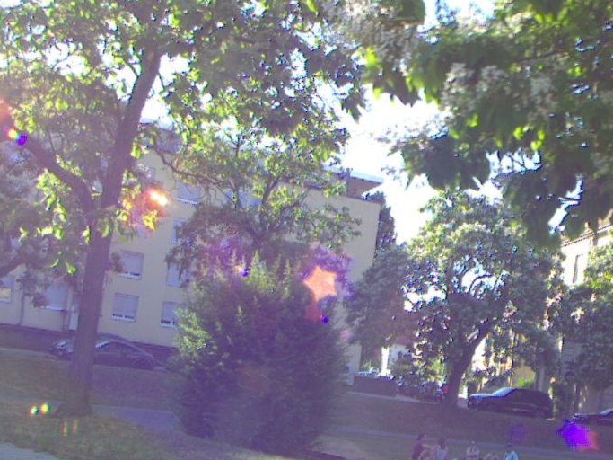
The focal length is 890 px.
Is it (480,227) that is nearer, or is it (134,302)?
(480,227)

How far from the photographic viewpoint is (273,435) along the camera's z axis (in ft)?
42.2

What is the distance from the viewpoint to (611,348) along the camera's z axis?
37915mm

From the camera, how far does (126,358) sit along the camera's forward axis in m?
40.0

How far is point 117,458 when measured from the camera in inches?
371

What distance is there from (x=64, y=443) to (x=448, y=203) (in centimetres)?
580

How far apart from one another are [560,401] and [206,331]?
50.2 m

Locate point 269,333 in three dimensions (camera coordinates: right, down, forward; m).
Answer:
(-0.53, 1.46, 13.13)

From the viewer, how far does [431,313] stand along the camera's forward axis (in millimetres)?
37038

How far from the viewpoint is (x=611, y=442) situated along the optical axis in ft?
131

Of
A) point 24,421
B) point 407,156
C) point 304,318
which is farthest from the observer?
point 304,318

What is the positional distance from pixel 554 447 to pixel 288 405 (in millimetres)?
28024

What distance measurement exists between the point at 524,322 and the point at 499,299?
1815 mm

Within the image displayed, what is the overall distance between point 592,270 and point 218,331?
33085 millimetres

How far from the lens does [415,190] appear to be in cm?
607

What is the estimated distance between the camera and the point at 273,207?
37672mm

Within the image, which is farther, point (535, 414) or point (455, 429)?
point (535, 414)

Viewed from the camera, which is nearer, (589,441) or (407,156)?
(407,156)

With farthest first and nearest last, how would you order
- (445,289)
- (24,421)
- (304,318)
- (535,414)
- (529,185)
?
(535,414), (445,289), (304,318), (24,421), (529,185)

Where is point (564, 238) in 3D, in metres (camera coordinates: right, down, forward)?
(2.25, 0.06, 7.61)

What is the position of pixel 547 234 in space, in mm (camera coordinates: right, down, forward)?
(2078, 17, 7554)

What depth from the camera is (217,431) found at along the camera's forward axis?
511 inches

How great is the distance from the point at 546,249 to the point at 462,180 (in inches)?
65.8
